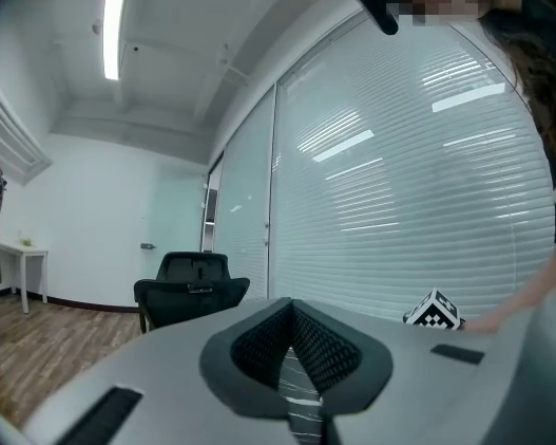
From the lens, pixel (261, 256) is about 35 in away.
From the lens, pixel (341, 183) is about 22 in away.
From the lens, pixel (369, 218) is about 18 in away.
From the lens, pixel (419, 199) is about 13 in away.
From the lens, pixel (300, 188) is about 29 in away.
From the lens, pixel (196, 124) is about 109 in away.
